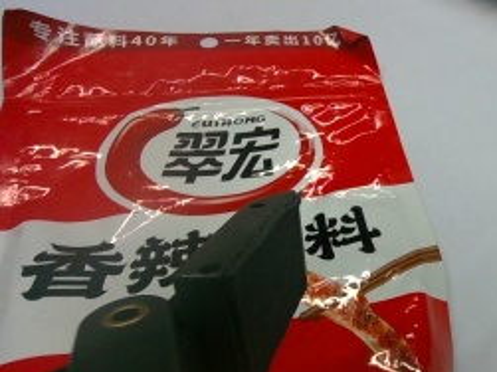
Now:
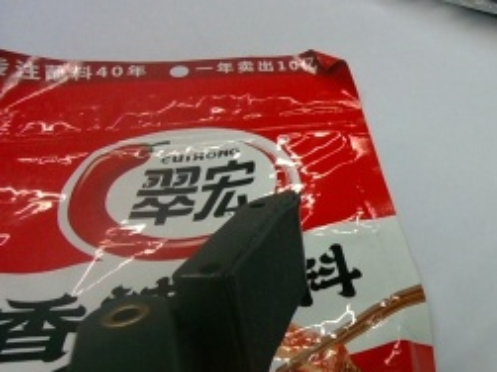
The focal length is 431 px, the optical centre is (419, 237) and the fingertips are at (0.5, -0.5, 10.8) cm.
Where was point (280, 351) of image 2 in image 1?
[303, 301]
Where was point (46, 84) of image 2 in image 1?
[85, 50]
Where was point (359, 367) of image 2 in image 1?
[378, 314]
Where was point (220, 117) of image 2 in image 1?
[247, 87]
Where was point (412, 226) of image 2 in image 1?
[430, 193]
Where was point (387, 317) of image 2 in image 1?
[405, 272]
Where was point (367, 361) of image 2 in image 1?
[385, 309]
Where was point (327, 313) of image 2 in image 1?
[348, 267]
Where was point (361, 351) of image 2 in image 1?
[380, 300]
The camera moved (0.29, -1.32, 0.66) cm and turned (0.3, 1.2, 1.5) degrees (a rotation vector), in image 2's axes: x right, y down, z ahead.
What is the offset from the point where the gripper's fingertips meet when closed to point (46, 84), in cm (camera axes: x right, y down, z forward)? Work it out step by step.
Same point in image 1: (85, 50)
Lens distortion: small
Corrected for the turn = (85, 50) rotated by (-0.3, -1.2, -1.5) degrees = (66, 59)
Shift in y = 59 - 84 = -25 px
Pixels from centre = 59 - 237 = -178 px
Depth = (focal length * move down - pixels from centre * move ahead) / shift = (431 * (-1.32) - (-178) * 0.66) / (-25) = (-568.92 - (-117.48)) / (-25) = -451.44 / (-25) = 18.1 cm
Right of the camera: about -15.8 cm
Down from the camera: about -6.5 cm
Offset = (right, down, depth) - fingertips = (-15.8, -6.5, 18.1) - (0.5, -0.5, 10.8) = (-16.3, -6.0, 7.3) cm
Would the fingertips close on that exact spot? no
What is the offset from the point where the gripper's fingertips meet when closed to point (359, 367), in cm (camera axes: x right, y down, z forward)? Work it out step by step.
Same point in image 1: (378, 314)
Lens distortion: small
Corrected for the turn = (378, 314) rotated by (-0.3, -1.2, -1.5) degrees = (371, 318)
Shift in y = 318 - 367 = -49 px
Pixels from centre = 318 - 237 = 81 px
Depth = (focal length * move down - pixels from centre * move ahead) / shift = (431 * (-1.32) - 81 * 0.66) / (-49) = (-568.92 - 53.46) / (-49) = -622.38 / (-49) = 12.7 cm
Right of the camera = (x - centre x) * depth / focal length = (359 - 419) * 12.7 / 431 = -1.8 cm
Down from the camera = (y - centre y) * depth / focal length = (367 - 237) * 12.7 / 431 = 3.8 cm
Offset = (right, down, depth) - fingertips = (-1.8, 3.8, 12.7) - (0.5, -0.5, 10.8) = (-2.3, 4.3, 1.9) cm
Would the fingertips close on that exact spot? no
